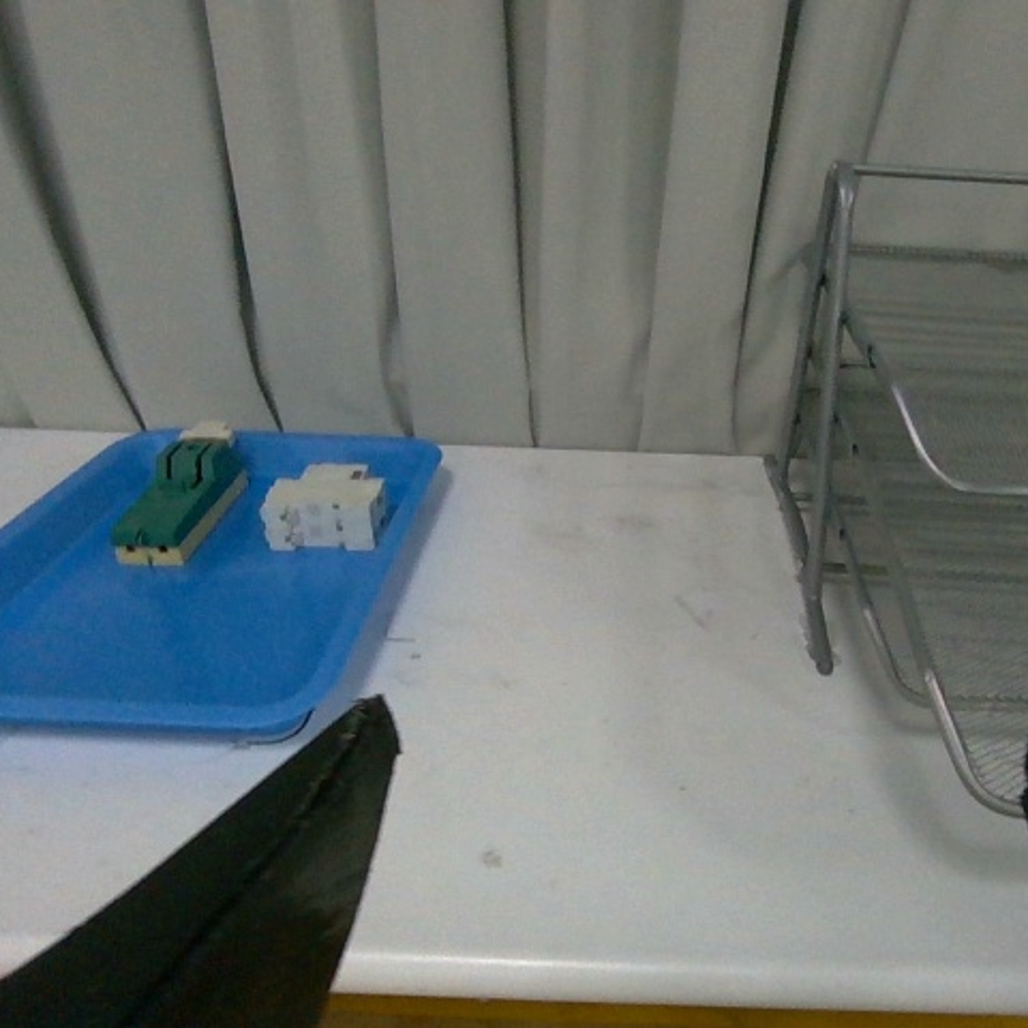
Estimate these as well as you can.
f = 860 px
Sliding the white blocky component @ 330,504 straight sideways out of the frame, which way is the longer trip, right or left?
right

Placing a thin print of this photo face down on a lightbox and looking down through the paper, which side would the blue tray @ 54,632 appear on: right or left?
right

